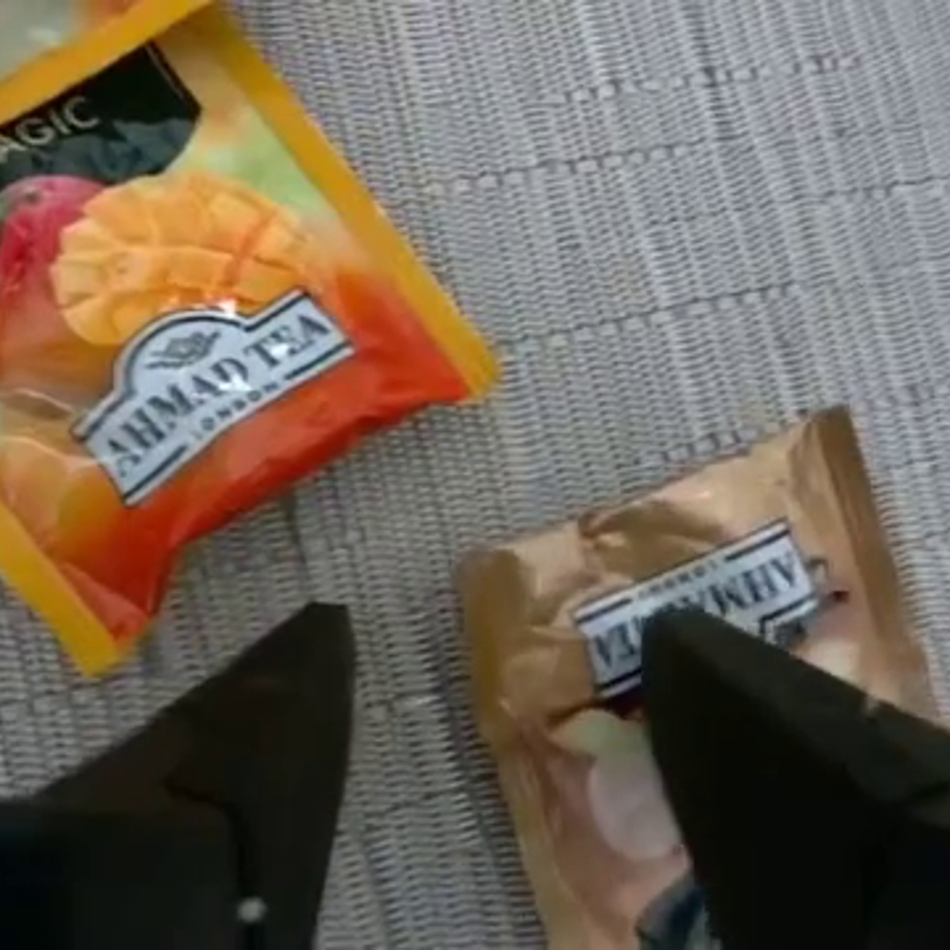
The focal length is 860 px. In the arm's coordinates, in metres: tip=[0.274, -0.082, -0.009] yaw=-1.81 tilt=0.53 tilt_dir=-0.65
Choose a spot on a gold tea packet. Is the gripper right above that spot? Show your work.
Gold tea packet: pixel (589, 587)
Spot straight below the gripper: (495, 623)
Gap right in the picture: about 0.012 m
Gap up in the picture: about 0.005 m
Picture right, in the arm's axes = (cos(yaw), sin(yaw)) = (cos(-1.81), sin(-1.81)) = (-0.237, -0.972)
Picture up, in the arm's axes = (-sin(yaw), cos(yaw)) = (0.972, -0.237)
Move = gap right * picture right + gap up * picture up = 0.012 * (-0.237, -0.972) + 0.005 * (0.972, -0.237) = (0.002, -0.013) m
New position = tip + move = (0.274, -0.082) + (0.002, -0.013) = (0.276, -0.095) m
Length of the move = sqrt(0.002^2 + (-0.013)^2) = 0.013 m
Lined up (within 0.02 m)? 0.013 < 0.02, so yes
